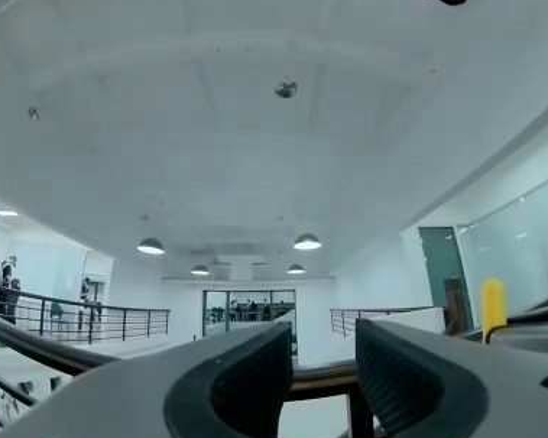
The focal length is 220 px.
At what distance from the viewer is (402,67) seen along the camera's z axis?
1707 mm

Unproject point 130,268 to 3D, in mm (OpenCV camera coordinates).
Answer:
(-3659, 1197, 5242)

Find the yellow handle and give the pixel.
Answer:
(495, 304)

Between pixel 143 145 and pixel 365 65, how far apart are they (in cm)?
300.7

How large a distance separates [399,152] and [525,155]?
1.960 m

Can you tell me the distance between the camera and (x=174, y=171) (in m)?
3.428

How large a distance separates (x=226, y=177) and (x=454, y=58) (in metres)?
3.449

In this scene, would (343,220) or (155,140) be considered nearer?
(155,140)

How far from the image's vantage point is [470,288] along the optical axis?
2474 millimetres

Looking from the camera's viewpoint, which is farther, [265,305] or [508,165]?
[265,305]

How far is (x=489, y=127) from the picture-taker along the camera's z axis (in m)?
1.157

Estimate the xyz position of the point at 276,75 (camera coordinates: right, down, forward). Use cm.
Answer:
(-2.8, -148.3, 206.2)

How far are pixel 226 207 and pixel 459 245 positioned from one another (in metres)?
4.327

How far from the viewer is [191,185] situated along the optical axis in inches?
147.39

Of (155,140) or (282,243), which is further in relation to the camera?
(282,243)

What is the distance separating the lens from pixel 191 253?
609.9 cm

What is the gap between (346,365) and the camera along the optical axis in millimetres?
416

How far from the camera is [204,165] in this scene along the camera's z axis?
3327 millimetres
